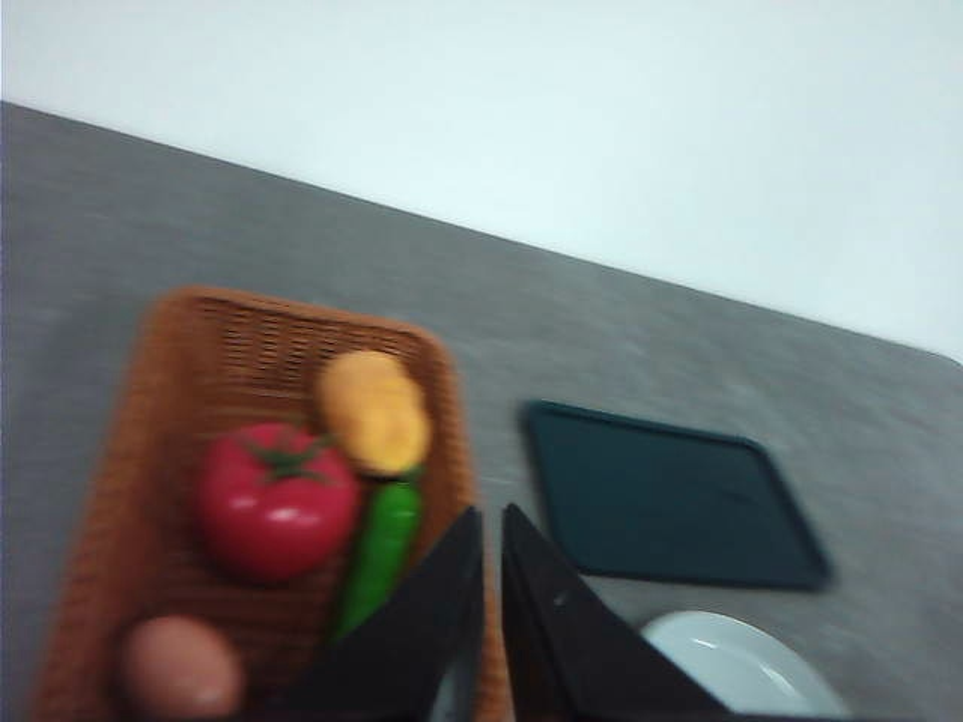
Would you mind estimating how wide the tomato is?
[A] 16.3 cm [B] 8.1 cm

B

nearer the camera? the tomato or the orange-yellow fruit
[A] the orange-yellow fruit [B] the tomato

B

Give the depth of the green vegetable relative to the camera.
[A] 70.2 cm [B] 38.4 cm [C] 21.0 cm

B

